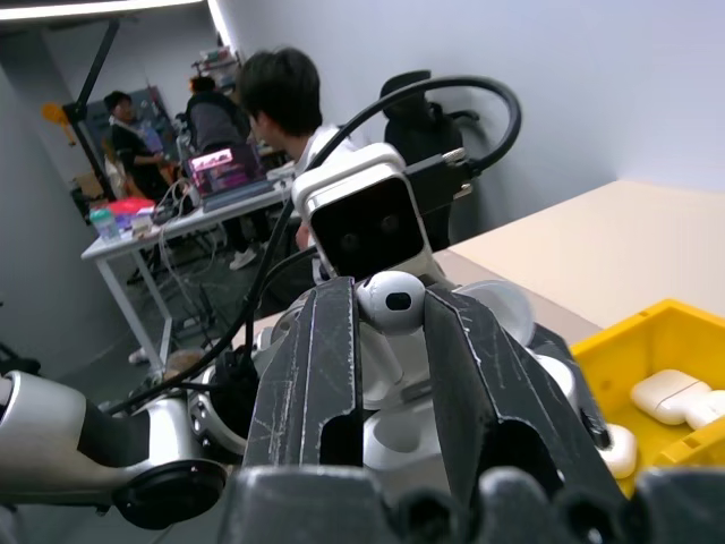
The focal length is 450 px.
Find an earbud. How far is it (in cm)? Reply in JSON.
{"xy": [391, 297], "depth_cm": 10.1}
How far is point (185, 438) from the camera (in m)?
0.282
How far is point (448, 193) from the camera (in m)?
0.188
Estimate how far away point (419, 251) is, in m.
0.183
